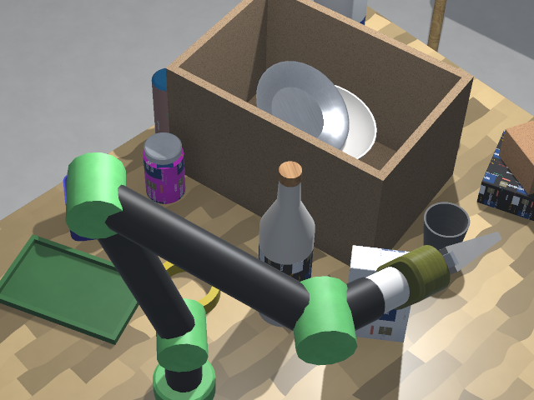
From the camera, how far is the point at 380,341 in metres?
1.691

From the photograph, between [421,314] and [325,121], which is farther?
[325,121]

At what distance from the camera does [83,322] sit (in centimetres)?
169.7

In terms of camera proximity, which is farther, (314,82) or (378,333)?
(314,82)

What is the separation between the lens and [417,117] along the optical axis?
72.92 inches

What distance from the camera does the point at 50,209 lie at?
1840mm

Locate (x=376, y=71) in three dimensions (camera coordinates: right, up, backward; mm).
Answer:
(173, 204, -1840)

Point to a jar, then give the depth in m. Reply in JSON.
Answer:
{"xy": [164, 168], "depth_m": 1.782}

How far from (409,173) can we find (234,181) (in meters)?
0.287

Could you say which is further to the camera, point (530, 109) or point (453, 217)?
point (530, 109)

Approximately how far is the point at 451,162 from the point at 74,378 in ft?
2.248

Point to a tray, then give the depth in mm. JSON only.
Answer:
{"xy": [68, 289], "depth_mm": 1735}

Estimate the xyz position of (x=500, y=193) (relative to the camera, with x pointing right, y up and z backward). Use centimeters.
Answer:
(36.7, 1.0, -183.4)

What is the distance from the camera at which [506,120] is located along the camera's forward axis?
1.992 m

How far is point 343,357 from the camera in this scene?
125.8cm

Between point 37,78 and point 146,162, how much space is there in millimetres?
1240

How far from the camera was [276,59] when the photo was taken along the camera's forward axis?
196.9cm

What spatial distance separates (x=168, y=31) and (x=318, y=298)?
1.932m

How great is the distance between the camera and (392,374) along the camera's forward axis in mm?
1655
